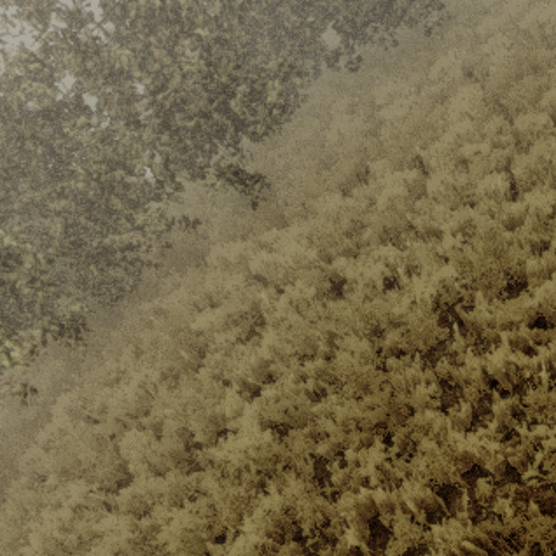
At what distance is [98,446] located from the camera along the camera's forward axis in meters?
7.44

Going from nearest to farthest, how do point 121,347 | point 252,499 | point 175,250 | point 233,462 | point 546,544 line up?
point 546,544, point 252,499, point 233,462, point 121,347, point 175,250

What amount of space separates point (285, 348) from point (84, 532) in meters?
3.04

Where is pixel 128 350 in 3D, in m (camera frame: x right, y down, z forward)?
(-2.34, 1.22, 9.12)

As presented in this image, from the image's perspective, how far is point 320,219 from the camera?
850 centimetres

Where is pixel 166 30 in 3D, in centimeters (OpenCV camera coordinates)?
(-165, -373, 953)

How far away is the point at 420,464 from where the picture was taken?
4.32m

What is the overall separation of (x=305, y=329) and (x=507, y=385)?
8.67 ft

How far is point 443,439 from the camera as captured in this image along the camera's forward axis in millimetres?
4528

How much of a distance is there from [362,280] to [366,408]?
267 centimetres

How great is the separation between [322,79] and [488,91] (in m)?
5.80

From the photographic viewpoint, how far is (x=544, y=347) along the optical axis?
15.8 ft

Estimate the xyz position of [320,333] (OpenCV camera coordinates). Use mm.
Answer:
(552, 717, 6898)

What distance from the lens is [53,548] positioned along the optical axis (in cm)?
637

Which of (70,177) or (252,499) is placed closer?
(252,499)

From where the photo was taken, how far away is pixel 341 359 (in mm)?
5823

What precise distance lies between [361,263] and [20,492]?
575 cm

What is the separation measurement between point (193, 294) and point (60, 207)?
8.03 feet

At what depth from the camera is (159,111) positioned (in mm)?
10235

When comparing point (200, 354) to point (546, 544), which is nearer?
point (546, 544)

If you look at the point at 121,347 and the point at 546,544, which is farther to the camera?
the point at 121,347

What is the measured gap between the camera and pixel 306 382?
665cm

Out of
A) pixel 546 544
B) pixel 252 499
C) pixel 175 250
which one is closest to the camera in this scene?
pixel 546 544
